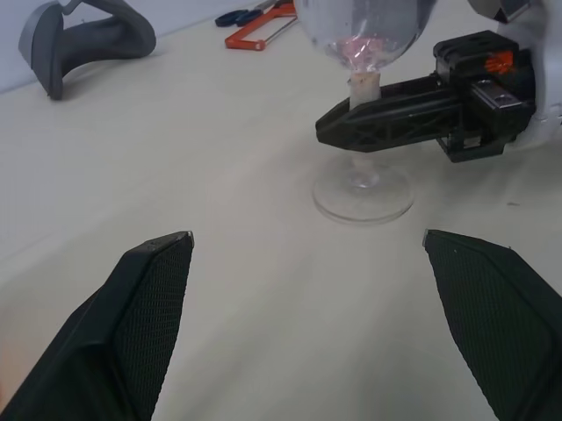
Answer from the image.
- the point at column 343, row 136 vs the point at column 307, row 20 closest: the point at column 307, row 20
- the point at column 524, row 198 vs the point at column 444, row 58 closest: the point at column 444, row 58
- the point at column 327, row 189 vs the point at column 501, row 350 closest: the point at column 501, row 350
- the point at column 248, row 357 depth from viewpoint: 170 mm
